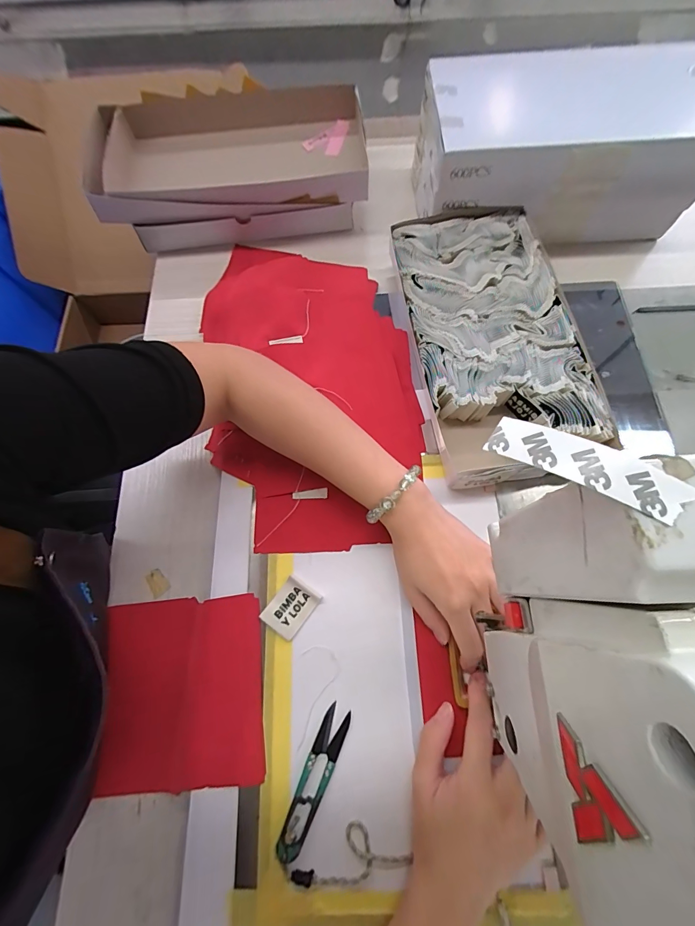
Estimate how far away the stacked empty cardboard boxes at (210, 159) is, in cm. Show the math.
Opposite edges: (84, 179), (368, 161)
Actual size ≈ 38.8 cm
Apparent size = sqrt((368 - 84)^2 + (179 - 161)^2) = 285 px
Focal length ≈ 370 px
Distance = focal length * actual size / apparent size = 370 * 38.8 / 285 = 50.4 cm
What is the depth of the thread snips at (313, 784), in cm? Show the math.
Opposite edges: (348, 712), (285, 868)
Actual size ≈ 13.4 cm
Apparent size = sqrt((348 - 285)^2 + (868 - 712)^2) = 168 px
Distance = focal length * actual size / apparent size = 370 * 13.4 / 168 = 29.5 cm
